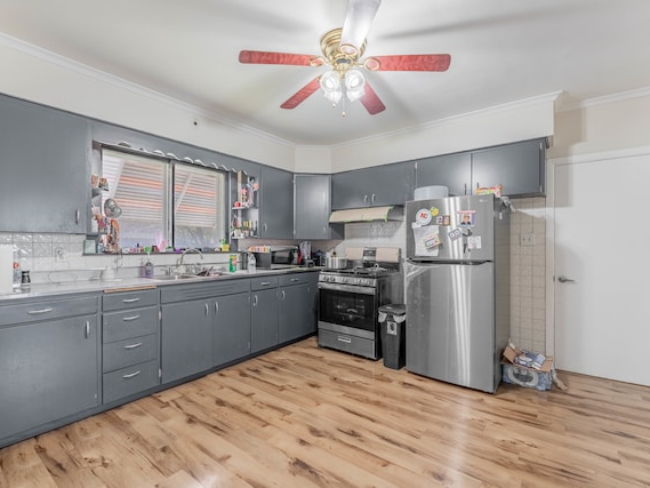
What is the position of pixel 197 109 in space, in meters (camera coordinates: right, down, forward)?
(-1.36, -1.44, 3.45)

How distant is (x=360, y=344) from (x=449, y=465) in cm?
180

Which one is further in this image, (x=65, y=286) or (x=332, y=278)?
(x=332, y=278)

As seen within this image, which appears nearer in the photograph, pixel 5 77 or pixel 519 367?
pixel 5 77

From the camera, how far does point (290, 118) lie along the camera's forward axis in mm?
3680

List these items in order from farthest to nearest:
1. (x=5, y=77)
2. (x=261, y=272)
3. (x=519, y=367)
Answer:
(x=261, y=272)
(x=519, y=367)
(x=5, y=77)

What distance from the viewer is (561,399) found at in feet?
8.60

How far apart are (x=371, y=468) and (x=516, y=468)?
0.84 metres

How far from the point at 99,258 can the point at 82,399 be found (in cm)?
117

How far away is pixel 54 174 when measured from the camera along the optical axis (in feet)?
8.17

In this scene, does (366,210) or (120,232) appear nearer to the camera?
(120,232)

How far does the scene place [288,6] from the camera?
1942mm

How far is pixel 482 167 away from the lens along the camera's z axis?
10.8 feet

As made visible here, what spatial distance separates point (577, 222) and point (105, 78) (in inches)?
179

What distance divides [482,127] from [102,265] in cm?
395

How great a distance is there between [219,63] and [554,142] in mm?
3273

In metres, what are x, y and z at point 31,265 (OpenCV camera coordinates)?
(-2.27, 0.17, 2.53)

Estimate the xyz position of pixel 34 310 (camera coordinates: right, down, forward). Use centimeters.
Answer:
(-188, 43, 213)

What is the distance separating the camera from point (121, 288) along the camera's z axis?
98.7 inches

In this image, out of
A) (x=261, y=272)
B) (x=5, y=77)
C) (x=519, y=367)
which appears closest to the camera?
(x=5, y=77)

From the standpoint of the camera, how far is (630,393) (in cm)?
271

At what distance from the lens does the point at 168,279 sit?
308cm

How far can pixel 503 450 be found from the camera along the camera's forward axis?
197cm
